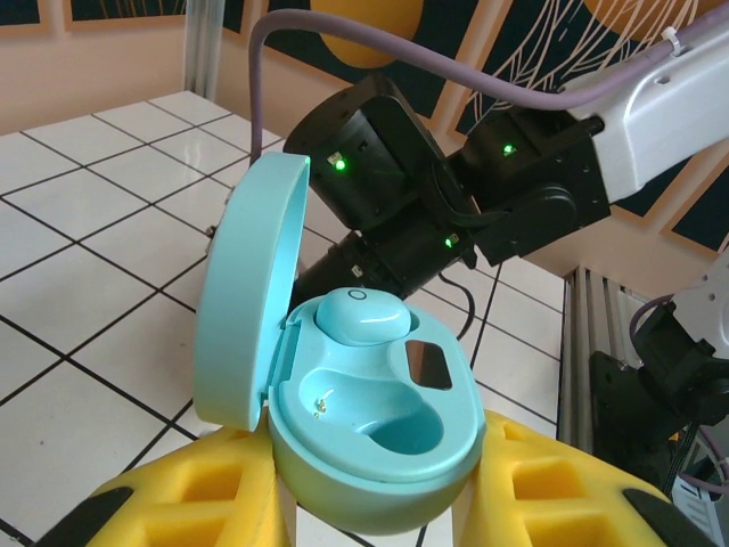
**Question:** Report x, y, z in cm for the seated earbud, relative to the camera, with axes x right, y down, z forward.
**Answer:** (0.0, 0.8, 9.2)

